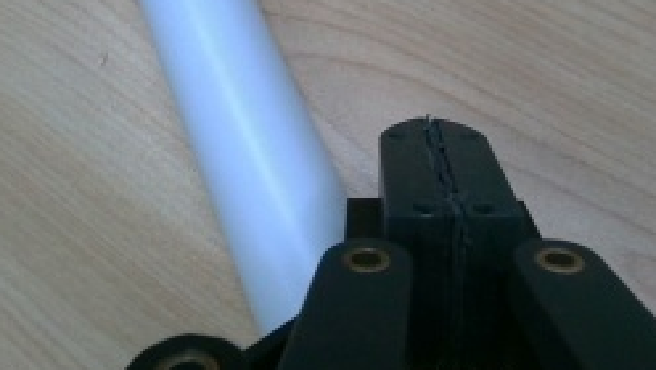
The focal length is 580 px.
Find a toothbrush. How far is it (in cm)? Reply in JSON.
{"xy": [218, 83], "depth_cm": 12.7}
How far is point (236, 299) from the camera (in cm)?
12.0
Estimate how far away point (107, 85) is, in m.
0.14
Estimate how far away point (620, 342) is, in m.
0.06
